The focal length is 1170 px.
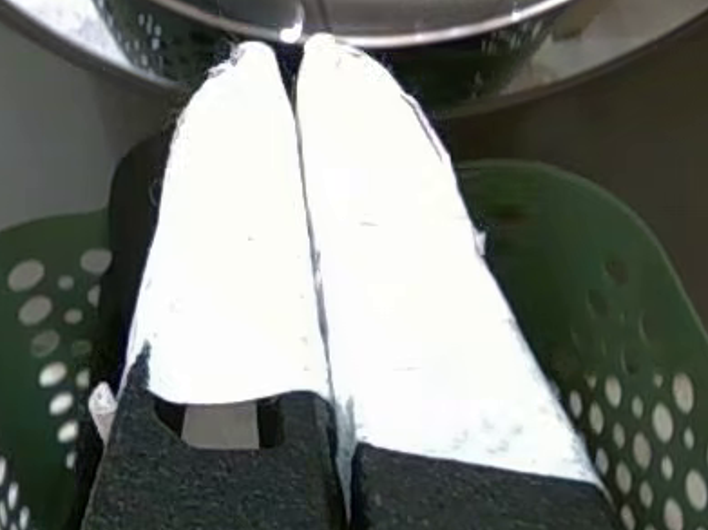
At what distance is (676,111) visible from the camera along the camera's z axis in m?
0.71

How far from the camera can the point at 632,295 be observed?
661 mm

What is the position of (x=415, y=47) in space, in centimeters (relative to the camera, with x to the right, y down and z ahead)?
(3.1, -11.6, 62.9)

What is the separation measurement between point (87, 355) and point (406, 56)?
25.5 centimetres

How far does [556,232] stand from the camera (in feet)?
2.23

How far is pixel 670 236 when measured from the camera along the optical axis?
802 millimetres

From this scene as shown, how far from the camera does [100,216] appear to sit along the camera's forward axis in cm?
61.2

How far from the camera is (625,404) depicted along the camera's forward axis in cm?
68.0

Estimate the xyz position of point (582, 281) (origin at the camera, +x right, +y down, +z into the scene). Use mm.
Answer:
(125, 7, 693)

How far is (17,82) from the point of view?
26.33 inches

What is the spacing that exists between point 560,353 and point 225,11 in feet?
0.95

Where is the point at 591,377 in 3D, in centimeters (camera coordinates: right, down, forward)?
(13.1, 6.1, 70.8)

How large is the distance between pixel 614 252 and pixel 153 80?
27.0 centimetres

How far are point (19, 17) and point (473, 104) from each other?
0.847 ft

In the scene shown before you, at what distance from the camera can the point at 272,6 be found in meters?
0.61

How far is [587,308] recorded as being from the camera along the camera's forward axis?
27.38 inches
